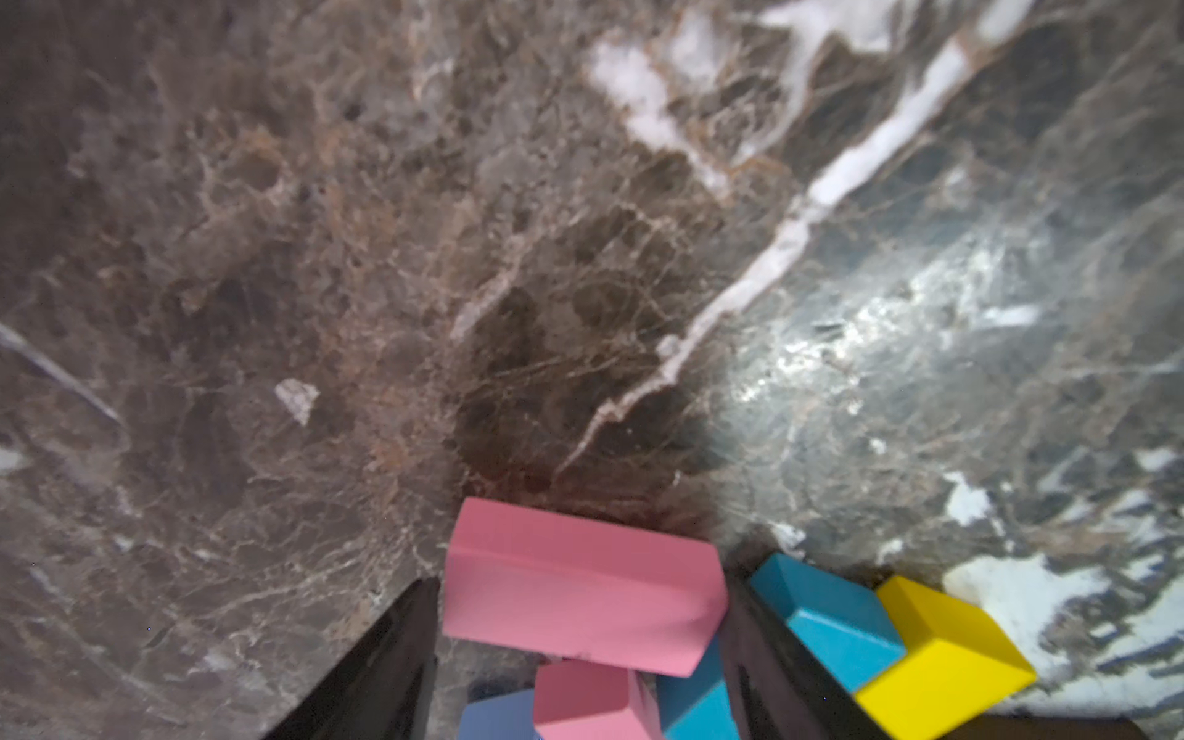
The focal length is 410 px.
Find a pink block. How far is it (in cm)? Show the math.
Location: (582, 588)
Edges: (445, 564), (721, 617)
Apparent span = √((721 − 445)² + (617 − 564)²) = 281 px
Real span ≈ 5.9 cm
Depth = focal length × real span / apparent span = 410 × 5.9 / 281 = 8.6 cm
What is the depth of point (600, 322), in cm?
7.7
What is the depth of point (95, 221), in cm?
7.3
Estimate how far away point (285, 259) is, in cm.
7.4
